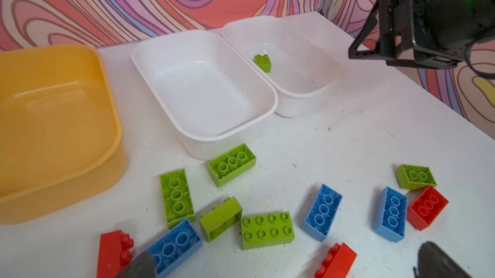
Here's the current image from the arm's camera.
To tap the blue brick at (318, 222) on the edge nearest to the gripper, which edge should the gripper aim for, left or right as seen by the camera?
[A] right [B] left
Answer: B
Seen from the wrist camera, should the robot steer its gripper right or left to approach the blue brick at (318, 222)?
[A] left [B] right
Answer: B
